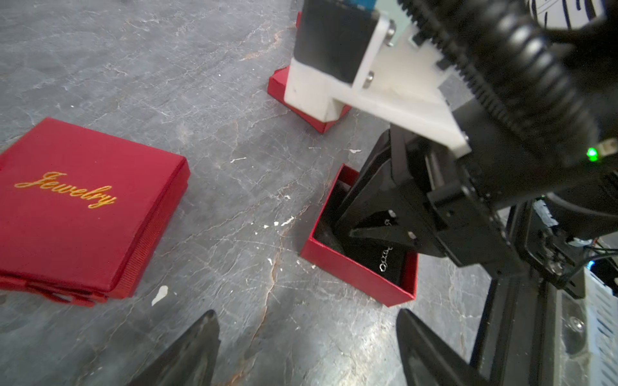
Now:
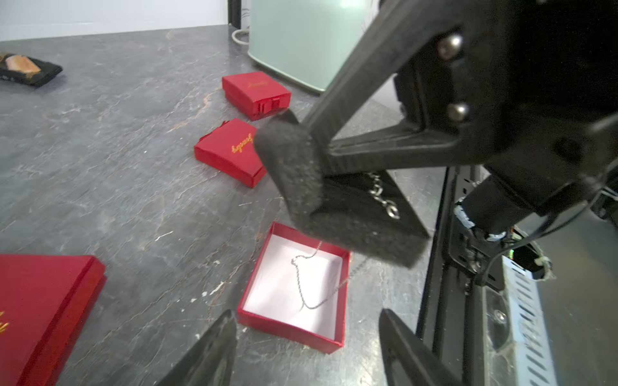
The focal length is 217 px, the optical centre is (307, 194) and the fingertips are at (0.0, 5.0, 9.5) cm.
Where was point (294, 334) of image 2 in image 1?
[363, 281]
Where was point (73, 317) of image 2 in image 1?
[166, 210]
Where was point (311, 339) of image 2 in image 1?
[380, 288]
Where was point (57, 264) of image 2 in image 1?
[156, 155]
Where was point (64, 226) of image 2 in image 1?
[148, 129]
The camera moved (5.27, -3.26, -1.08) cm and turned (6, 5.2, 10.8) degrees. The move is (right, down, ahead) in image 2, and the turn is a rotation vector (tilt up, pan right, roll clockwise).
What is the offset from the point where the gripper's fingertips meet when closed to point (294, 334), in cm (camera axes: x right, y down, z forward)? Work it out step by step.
In image 1: (363, 281)
Lens distortion: small
Without the rotation = (363, 281) rotated by (-6, -5.2, -10.8) degrees = (362, 295)
Disparity in x = 362 - 294 = 68 px
Pixels from centre = 362 - 307 = 55 px
Depth = (focal length * move right - pixels from centre * move ahead) / disparity = (217 * 5.27 - 55 * (-1.08)) / 68 = (1143.59 - (-59.4)) / 68 = 1202.99 / 68 = 17.7 cm
Right of the camera ≈ -1.1 cm
Down from the camera ≈ 10.7 cm
Offset = (right, down, depth) - fingertips = (-1.1, 10.7, 17.7) - (0.0, 5.0, 9.5) = (-1.1, 5.7, 8.2) cm
Between the fingers? no
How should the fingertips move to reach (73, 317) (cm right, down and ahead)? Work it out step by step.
In image 1: (166, 210)
Lens distortion: small
Without the rotation = (166, 210) rotated by (-6, -5.2, -10.8) degrees = (141, 265)
Disparity in x = 141 - 73 = 68 px
Pixels from centre = 141 - 307 = -166 px
Depth = (focal length * move right - pixels from centre * move ahead) / disparity = (217 * 5.27 - (-166) * (-1.08)) / 68 = (1143.59 - 179.28) / 68 = 964.31 / 68 = 14.2 cm
Right of the camera ≈ -15.4 cm
Down from the camera ≈ 7.6 cm
Offset = (right, down, depth) - fingertips = (-15.4, 7.6, 14.2) - (0.0, 5.0, 9.5) = (-15.4, 2.6, 4.7) cm
Between the fingers? no
